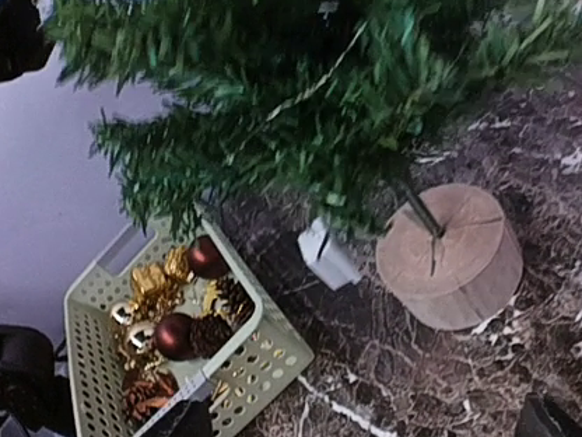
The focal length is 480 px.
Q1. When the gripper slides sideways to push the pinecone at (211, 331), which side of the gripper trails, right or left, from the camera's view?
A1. Right

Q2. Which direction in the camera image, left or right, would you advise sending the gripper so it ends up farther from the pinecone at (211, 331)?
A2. Right

